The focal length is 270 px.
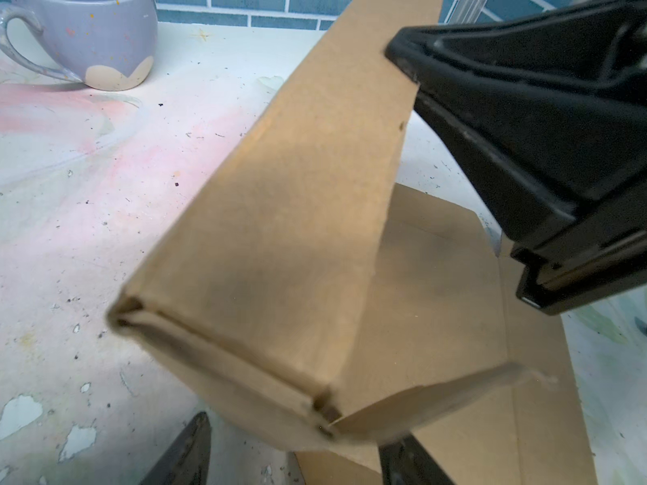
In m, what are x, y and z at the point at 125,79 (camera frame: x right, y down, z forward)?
(-0.206, -0.158, 0.272)

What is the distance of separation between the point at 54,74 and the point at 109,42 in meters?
0.062

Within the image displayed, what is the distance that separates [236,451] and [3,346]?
0.150 meters

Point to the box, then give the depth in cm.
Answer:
(291, 252), 6.0 cm

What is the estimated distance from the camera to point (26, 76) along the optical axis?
0.264 m

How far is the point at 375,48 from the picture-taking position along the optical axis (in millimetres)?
115

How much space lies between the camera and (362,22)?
4.91 inches

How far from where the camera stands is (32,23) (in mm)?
210

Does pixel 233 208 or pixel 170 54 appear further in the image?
pixel 170 54

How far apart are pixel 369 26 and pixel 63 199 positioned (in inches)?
9.56

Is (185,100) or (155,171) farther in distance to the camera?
(185,100)

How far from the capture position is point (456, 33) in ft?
0.354

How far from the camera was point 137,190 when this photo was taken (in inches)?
8.65

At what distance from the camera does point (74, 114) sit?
0.250m

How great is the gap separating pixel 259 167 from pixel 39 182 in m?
0.252

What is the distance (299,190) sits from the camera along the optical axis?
6.9 centimetres

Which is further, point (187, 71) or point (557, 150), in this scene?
point (187, 71)

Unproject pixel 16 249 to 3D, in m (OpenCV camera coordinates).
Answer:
(-0.216, 0.004, 0.167)
